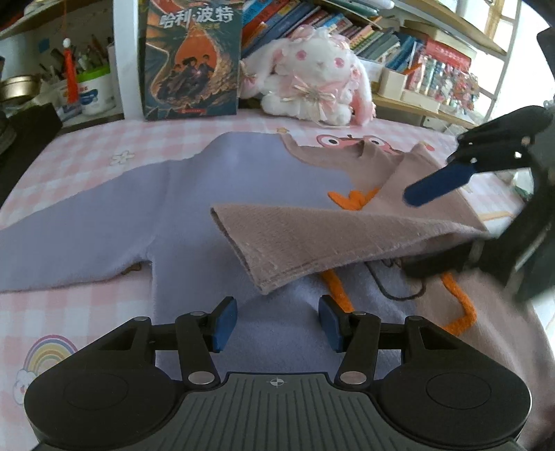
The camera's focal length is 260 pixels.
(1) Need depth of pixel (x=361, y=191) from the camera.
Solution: 277 mm.
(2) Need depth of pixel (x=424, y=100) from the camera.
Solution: 514 mm.
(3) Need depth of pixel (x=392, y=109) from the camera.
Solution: 537 mm.
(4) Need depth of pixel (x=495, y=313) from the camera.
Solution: 178 mm.
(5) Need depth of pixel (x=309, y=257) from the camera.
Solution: 168 mm.
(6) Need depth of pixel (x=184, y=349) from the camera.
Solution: 72 mm.
